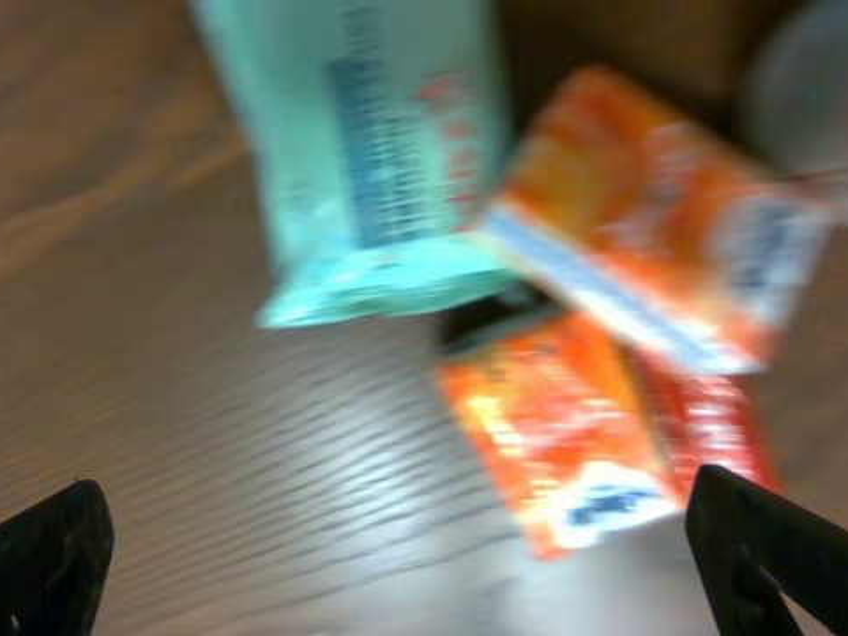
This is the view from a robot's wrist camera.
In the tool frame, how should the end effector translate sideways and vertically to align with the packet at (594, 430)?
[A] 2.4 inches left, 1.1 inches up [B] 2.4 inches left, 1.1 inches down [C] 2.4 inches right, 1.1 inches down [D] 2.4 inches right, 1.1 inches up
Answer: [C] 2.4 inches right, 1.1 inches down
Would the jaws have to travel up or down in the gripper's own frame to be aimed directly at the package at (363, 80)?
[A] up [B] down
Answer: [A] up
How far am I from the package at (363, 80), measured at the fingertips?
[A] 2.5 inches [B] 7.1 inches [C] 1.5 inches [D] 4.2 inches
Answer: [D] 4.2 inches
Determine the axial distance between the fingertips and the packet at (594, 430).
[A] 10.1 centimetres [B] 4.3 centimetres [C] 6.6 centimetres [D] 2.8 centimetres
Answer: [C] 6.6 centimetres
